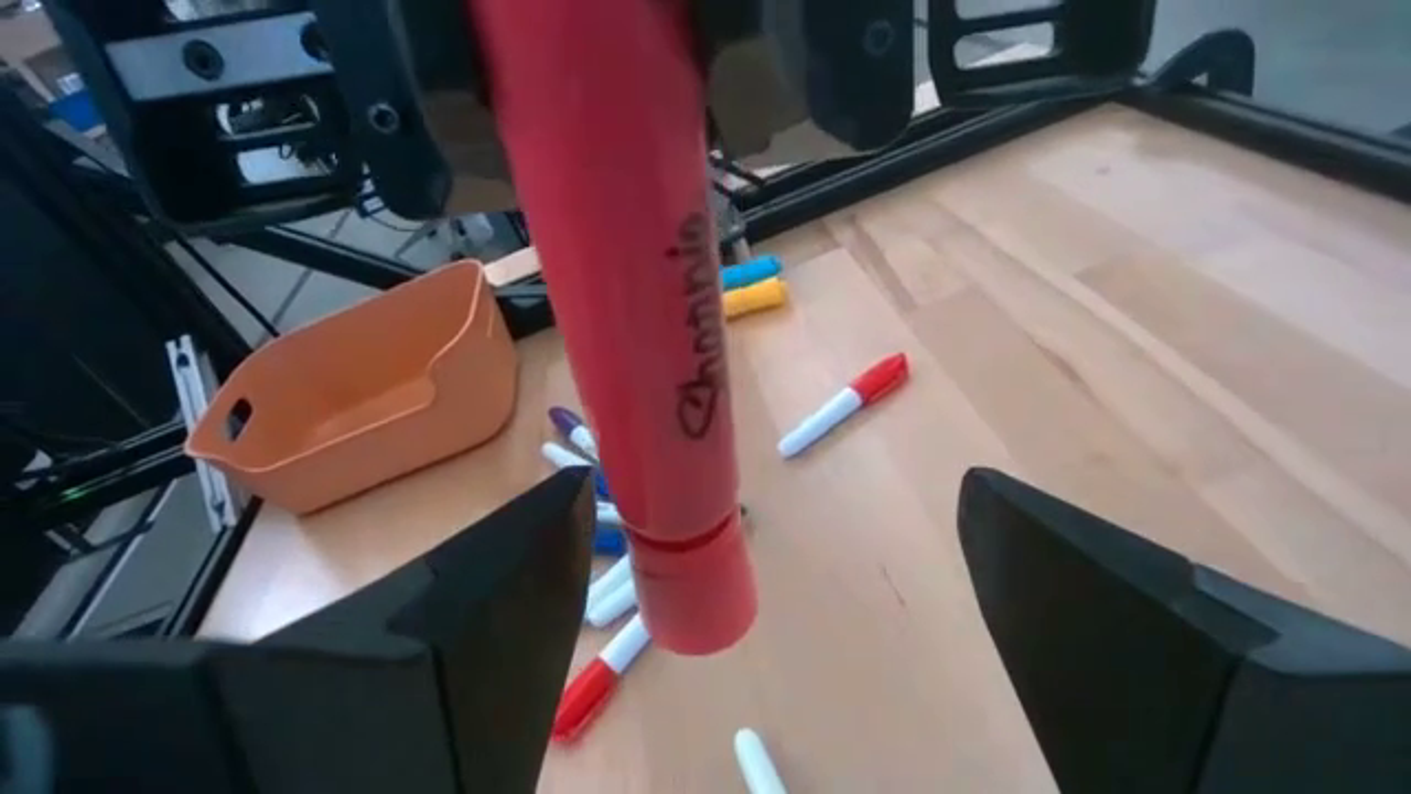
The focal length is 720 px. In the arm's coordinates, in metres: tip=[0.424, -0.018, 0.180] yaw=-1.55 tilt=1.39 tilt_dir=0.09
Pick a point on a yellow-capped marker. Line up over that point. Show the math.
Yellow-capped marker: pixel (761, 296)
Going straight down, the gripper lands: below the image
Gap right in the image ≈ -0.017 m
Gap up in the image ≈ 0.370 m
Image right, in the arm's axes = (cos(yaw), sin(yaw)) = (cos(-1.55), sin(-1.55)) = (0.021, -1.000)
Image up, in the arm's axes = (-sin(yaw), cos(yaw)) = (1.000, 0.021)
Move = gap right · image right + gap up · image up = -0.017 · (0.021, -1.000) + 0.370 · (1.000, 0.021) = (0.370, 0.025) m
Target = tip + move = (0.424, -0.018) + (0.370, 0.025) = (0.794, 0.007) m
Distance to move = √(0.370² + 0.025²) = 0.371 m
Lined up already (within 0.02 m)? 0.371 ≥ 0.02, so no
